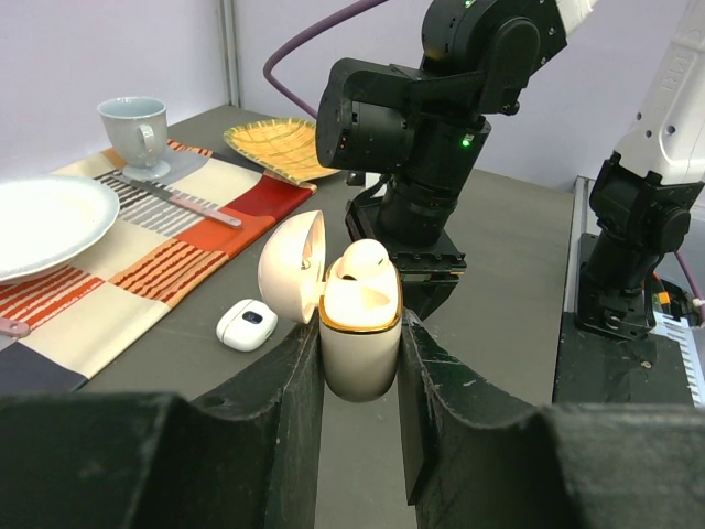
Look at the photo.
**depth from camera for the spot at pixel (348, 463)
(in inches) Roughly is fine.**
12 inches

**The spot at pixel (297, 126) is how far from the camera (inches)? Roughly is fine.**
30 inches

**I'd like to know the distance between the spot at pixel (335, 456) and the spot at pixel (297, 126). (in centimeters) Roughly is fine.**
60 centimeters

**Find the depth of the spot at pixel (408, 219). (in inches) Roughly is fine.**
13 inches

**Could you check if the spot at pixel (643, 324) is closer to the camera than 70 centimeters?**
yes

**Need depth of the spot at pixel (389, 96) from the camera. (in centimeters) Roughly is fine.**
27 centimeters

